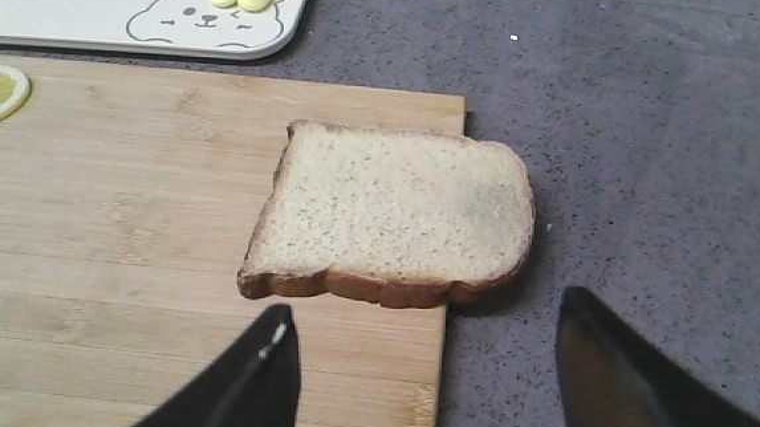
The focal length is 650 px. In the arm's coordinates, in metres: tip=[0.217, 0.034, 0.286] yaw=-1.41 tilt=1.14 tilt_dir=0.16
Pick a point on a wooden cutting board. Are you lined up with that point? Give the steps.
Wooden cutting board: at (137, 169)
Where the gripper would land, going straight down: below the image
Gap right in the image: about -0.165 m
Gap up in the image: about 0.200 m
Image right, in the arm's axes = (cos(yaw), sin(yaw)) = (cos(-1.41), sin(-1.41)) = (0.160, -0.987)
Image up, in the arm's axes = (-sin(yaw), cos(yaw)) = (0.987, 0.160)
Move = gap right * image right + gap up * image up = -0.165 * (0.160, -0.987) + 0.200 * (0.987, 0.160) = (0.171, 0.195) m
Goal = tip + move = (0.217, 0.034) + (0.171, 0.195) = (0.388, 0.229) m
Distance to move = sqrt(0.171^2 + 0.195^2) = 0.259 m
Lined up (within 0.02 m)? 0.259 >= 0.02, so no
